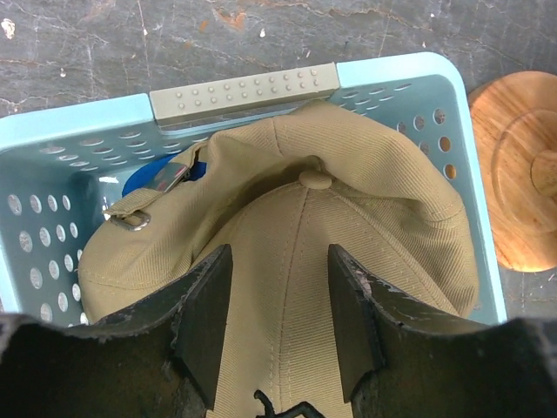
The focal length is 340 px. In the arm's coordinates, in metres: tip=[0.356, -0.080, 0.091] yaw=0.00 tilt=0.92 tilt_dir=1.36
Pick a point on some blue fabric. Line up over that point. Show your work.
Blue fabric: pixel (134, 180)
Going straight down, the gripper lands at: (278, 252)
Gap right in the picture ≈ -0.068 m
Gap up in the picture ≈ 0.036 m
Picture right, in the arm's axes = (cos(yaw), sin(yaw)) = (cos(0.00), sin(0.00)) = (1.000, 0.000)
Picture up, in the arm's axes = (-sin(yaw), cos(yaw)) = (0.000, 1.000)
Move = gap right · picture right + gap up · picture up = -0.068 · (1.000, 0.000) + 0.036 · (0.000, 1.000) = (-0.068, 0.036) m
Goal = tip + move = (0.356, -0.080) + (-0.068, 0.036) = (0.288, -0.044) m
Distance to move = √((-0.068)² + 0.036²) = 0.077 m
Lined up to begin with (within 0.02 m)? 0.077 ≥ 0.02, so no
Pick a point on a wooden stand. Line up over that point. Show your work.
Wooden stand: pixel (513, 109)
Going straight down, the gripper lands at: (278, 252)
Gap right in the picture ≈ 0.192 m
Gap up in the picture ≈ 0.092 m
Picture right, in the arm's axes = (cos(yaw), sin(yaw)) = (cos(0.00), sin(0.00)) = (1.000, 0.000)
Picture up, in the arm's axes = (-sin(yaw), cos(yaw)) = (0.000, 1.000)
Move = gap right · picture right + gap up · picture up = 0.192 · (1.000, 0.000) + 0.092 · (0.000, 1.000) = (0.192, 0.092) m
Goal = tip + move = (0.356, -0.080) + (0.192, 0.092) = (0.548, 0.012) m
Distance to move = √(0.192² + 0.092²) = 0.213 m
Lined up to begin with (within 0.02 m)? 0.213 ≥ 0.02, so no
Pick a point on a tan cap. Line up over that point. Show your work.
Tan cap: pixel (318, 176)
Going straight down, the gripper lands at: (278, 252)
Gap right in the picture ≈ 0.018 m
Gap up in the picture ≈ 0.033 m
Picture right, in the arm's axes = (cos(yaw), sin(yaw)) = (cos(0.00), sin(0.00)) = (1.000, 0.000)
Picture up, in the arm's axes = (-sin(yaw), cos(yaw)) = (0.000, 1.000)
Move = gap right · picture right + gap up · picture up = 0.018 · (1.000, 0.000) + 0.033 · (0.000, 1.000) = (0.018, 0.033) m
Goal = tip + move = (0.356, -0.080) + (0.018, 0.033) = (0.374, -0.047) m
Distance to move = √(0.018² + 0.033²) = 0.038 m
Lined up to begin with (within 0.02 m)? 0.038 ≥ 0.02, so no
